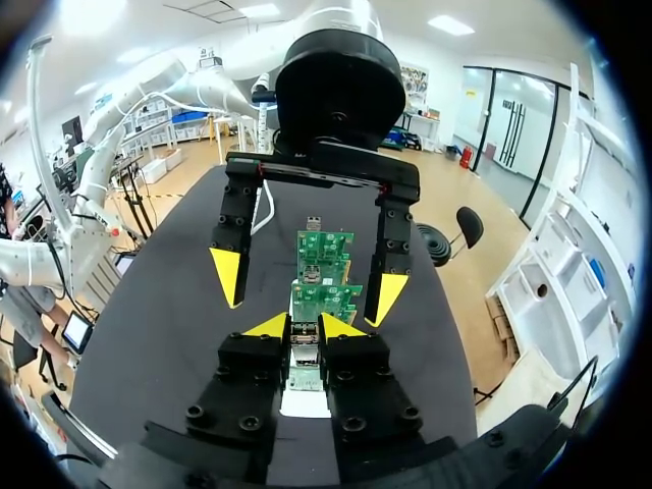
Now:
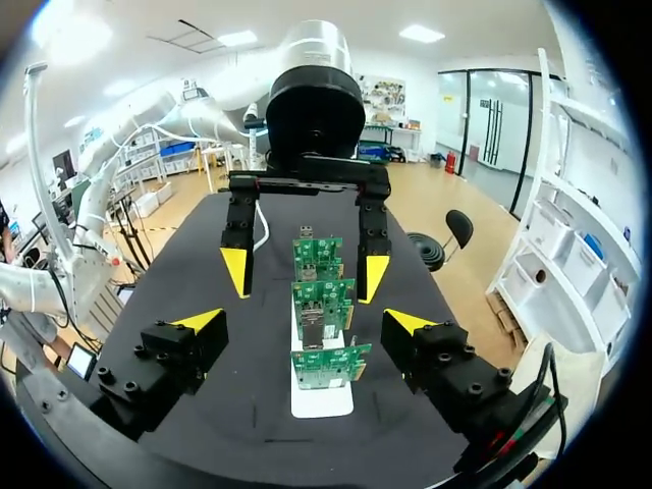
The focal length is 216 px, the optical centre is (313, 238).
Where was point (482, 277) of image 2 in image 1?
[484, 279]
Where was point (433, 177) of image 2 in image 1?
[447, 170]
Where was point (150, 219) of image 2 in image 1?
[156, 186]
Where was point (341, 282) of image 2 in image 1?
[347, 288]
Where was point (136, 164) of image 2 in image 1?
[146, 130]
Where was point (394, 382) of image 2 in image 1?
hidden
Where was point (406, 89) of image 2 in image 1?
[430, 77]
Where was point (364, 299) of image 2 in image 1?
[372, 321]
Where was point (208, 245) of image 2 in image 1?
[210, 220]
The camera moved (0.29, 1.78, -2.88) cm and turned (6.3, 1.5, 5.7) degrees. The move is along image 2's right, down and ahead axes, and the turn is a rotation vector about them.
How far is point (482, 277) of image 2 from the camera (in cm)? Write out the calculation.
In image 1: (484, 279)
Lens distortion: too large to triangulate
Depth ≈ 134.8 cm
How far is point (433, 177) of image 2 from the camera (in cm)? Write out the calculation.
In image 1: (447, 170)
Lens distortion: too large to triangulate
Depth ≈ 325.8 cm
